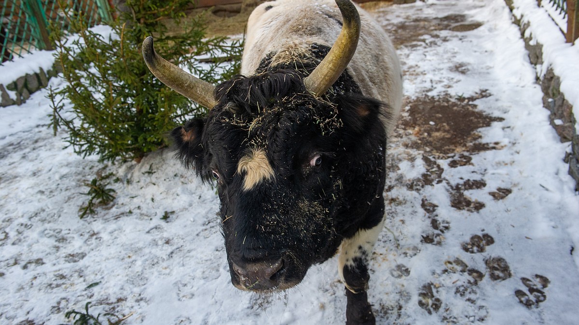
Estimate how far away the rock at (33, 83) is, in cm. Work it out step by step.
Edges: (32, 73), (32, 93)
Real size ≈ 39.6 cm
Size in the image = 93 − 73 = 20 px
Focal length ≈ 330 px
Distance from the camera = focal length × real size / size in the image = 330 × 39.6 / 20 = 653.4 cm
